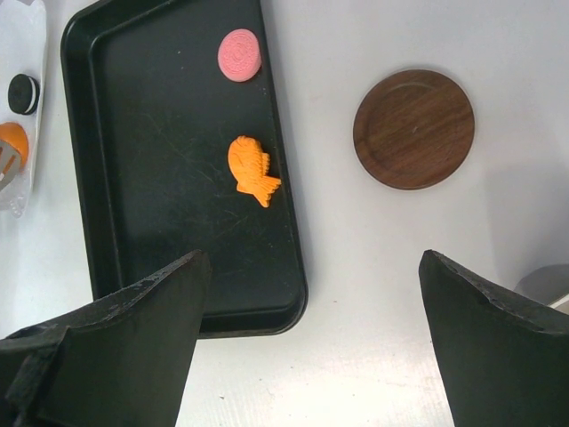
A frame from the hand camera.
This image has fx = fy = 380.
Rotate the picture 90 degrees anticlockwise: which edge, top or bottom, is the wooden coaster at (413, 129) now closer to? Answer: Top.
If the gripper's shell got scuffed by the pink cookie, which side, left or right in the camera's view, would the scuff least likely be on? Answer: Right.
